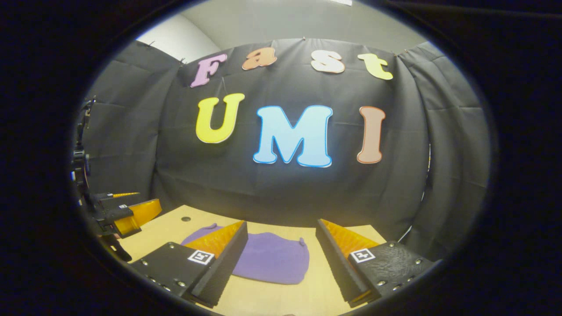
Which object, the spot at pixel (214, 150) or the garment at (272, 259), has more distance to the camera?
the spot at pixel (214, 150)
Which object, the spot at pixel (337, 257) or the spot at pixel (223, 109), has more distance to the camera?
the spot at pixel (223, 109)
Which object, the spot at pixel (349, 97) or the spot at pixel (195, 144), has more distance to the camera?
the spot at pixel (195, 144)
